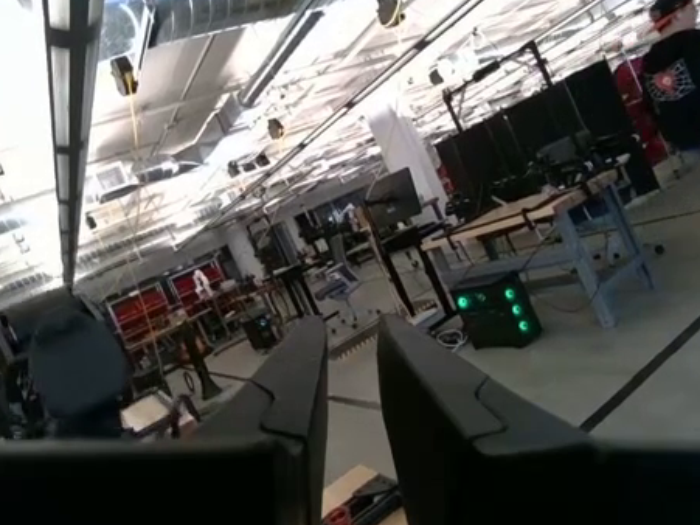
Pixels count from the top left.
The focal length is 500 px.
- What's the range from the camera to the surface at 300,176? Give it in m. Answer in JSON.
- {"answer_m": 5.15}
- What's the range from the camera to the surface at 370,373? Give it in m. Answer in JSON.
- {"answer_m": 3.96}
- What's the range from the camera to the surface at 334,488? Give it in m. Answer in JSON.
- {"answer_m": 0.92}
